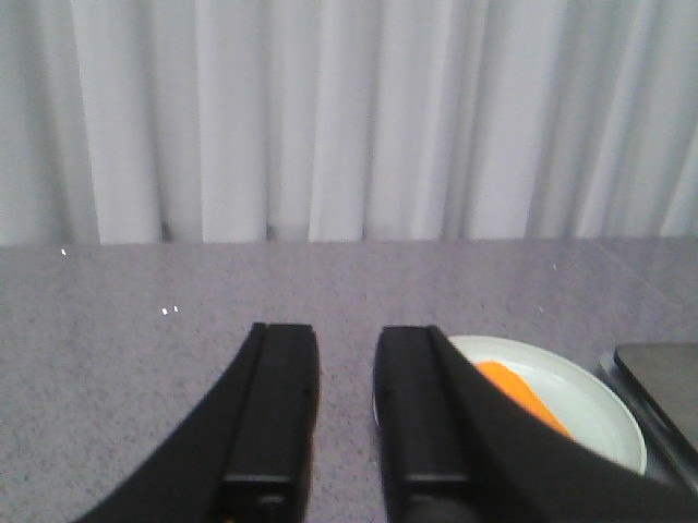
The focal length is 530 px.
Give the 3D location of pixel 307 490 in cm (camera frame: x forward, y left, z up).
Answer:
(8.1, 0.6, -3.8)

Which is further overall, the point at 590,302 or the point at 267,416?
the point at 590,302

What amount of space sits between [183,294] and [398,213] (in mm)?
325

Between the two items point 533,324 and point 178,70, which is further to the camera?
point 178,70

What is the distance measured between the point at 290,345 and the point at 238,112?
62.7cm

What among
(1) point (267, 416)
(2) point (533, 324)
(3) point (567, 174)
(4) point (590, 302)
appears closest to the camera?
(1) point (267, 416)

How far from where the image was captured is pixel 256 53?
0.671 meters

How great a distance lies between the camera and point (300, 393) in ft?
0.291

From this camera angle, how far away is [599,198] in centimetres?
79.1

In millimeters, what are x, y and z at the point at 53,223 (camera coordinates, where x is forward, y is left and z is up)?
(750, 412, 19)

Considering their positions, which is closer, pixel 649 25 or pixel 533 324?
pixel 533 324

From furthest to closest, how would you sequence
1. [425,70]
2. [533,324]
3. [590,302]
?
[425,70] → [590,302] → [533,324]

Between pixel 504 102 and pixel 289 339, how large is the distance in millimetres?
679

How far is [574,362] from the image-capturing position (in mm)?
526

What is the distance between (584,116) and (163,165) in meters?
0.581

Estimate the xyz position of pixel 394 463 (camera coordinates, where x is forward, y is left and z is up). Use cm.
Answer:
(7.9, -0.7, -3.3)

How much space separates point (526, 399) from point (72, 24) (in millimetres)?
640

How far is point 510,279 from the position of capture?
68.6 cm

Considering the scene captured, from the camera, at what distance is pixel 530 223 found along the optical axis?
2.666 feet

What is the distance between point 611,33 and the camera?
70.6cm

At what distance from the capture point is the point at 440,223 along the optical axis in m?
0.789

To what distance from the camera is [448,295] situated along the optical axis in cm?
63.9

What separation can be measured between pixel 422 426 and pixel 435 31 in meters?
0.658
